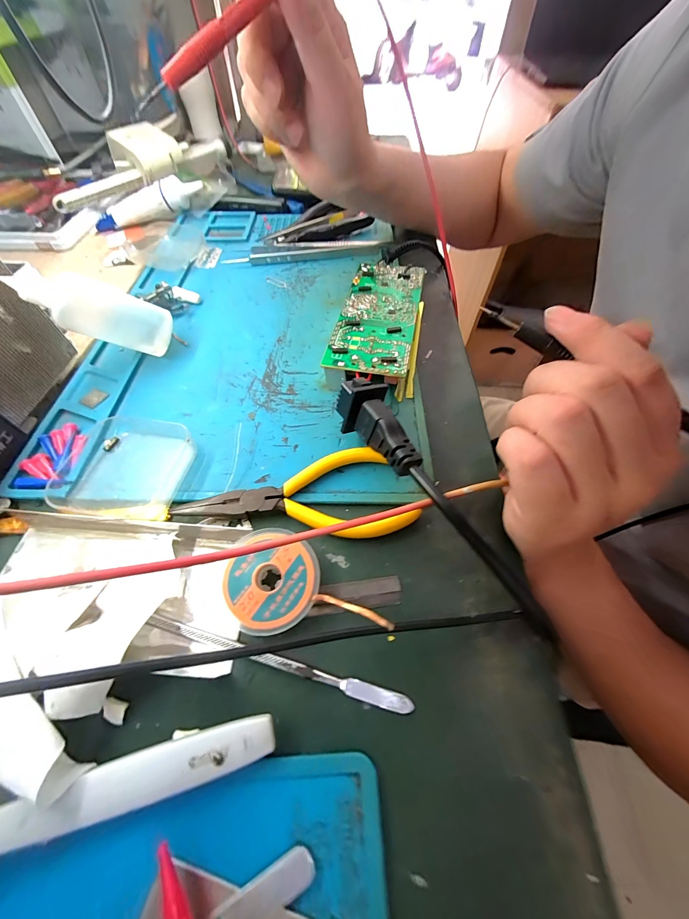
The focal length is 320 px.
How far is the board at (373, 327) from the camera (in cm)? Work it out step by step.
Edge pixels: (383, 261), (362, 374)
Physical size ≈ 8.9 cm
Size in the image = √((383 − 362)² + (374 − 261)²) = 115 px
Depth = focal length × physical size ÷ size in the image = 320 × 8.9 ÷ 115 = 24.8 cm
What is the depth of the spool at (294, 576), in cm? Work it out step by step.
Edge pixels: (240, 630), (390, 622)
Physical size ≈ 6.9 cm
Size in the image = √((390 − 240)² + (630 − 622)²) = 150 px
Depth = focal length × physical size ÷ size in the image = 320 × 6.9 ÷ 150 = 14.7 cm
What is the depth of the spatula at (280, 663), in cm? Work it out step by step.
Edge pixels: (149, 621), (414, 709)
Physical size ≈ 12.0 cm
Size in the image = √((414 − 149)² + (709 − 621)²) = 279 px
Depth = focal length × physical size ÷ size in the image = 320 × 12.0 ÷ 279 = 13.8 cm
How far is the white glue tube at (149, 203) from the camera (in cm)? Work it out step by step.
Edge pixels: (95, 224), (203, 184)
Physical size ≈ 13.2 cm
Size in the image = √((203 − 95)² + (224 − 184)²) = 115 px
Depth = focal length × physical size ÷ size in the image = 320 × 13.2 ÷ 115 = 36.7 cm
